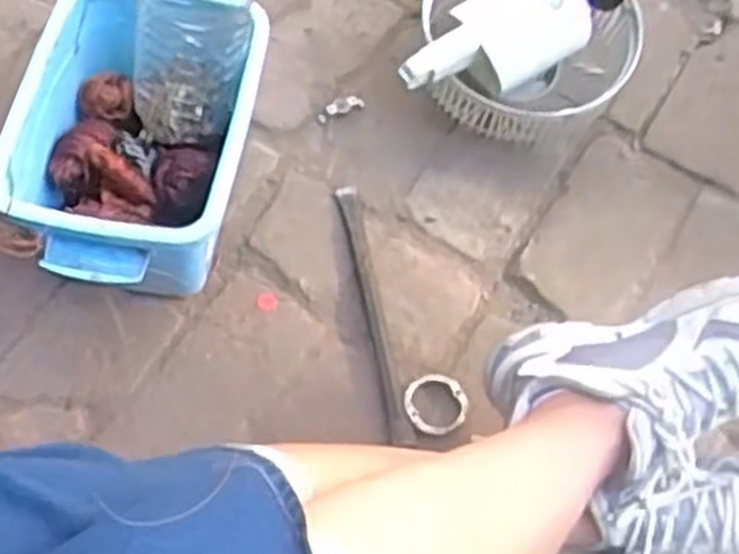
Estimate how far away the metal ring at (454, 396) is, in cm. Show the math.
Edge pixels: (402, 405), (469, 405)
Physical span ≈ 5.9 cm
Apparent span = 469 - 402 = 67 px
Focal length ≈ 920 px
Distance = focal length * physical span / apparent span = 920 * 5.9 / 67 = 81.0 cm
